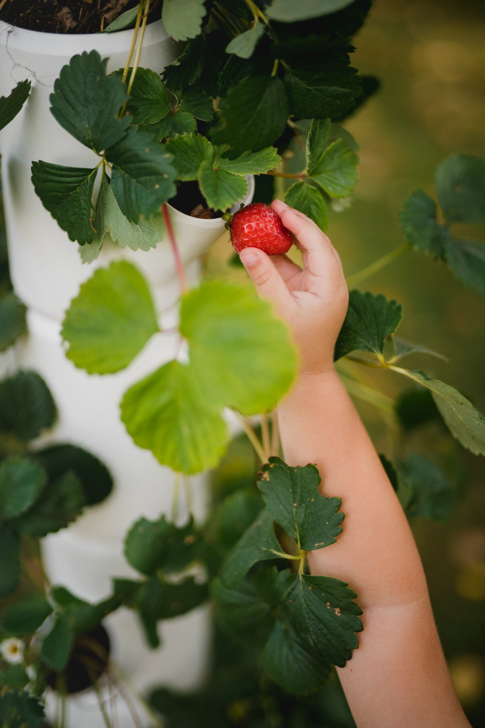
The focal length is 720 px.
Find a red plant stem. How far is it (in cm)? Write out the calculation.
Position in the image: (175, 250)
Endpoints: (163, 202), (185, 292)
Apparent span = sqrt((185 - 163)^2 + (292 - 202)^2) = 93 px
Real span ≈ 4.1 cm
Distance from the camera = focal length * real span / apparent span = 720 * 4.1 / 93 = 31.7 cm
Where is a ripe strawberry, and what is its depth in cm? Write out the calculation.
Position in the image: (259, 230)
Endpoints: (232, 218), (291, 243)
Apparent span = sqrt((291 - 232)^2 + (243 - 218)^2) = 64 px
Real span ≈ 2.9 cm
Distance from the camera = focal length * real span / apparent span = 720 * 2.9 / 64 = 32.6 cm
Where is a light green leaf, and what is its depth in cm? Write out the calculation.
Position in the image: (237, 347)
Endpoints: (202, 284), (272, 408)
Apparent span = sqrt((272 - 202)^2 + (408 - 284)^2) = 142 px
Real span ≈ 4.8 cm
Distance from the camera = focal length * real span / apparent span = 720 * 4.8 / 142 = 24.3 cm
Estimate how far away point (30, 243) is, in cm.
40.1
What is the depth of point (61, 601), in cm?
45.7
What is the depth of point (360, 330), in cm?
37.5
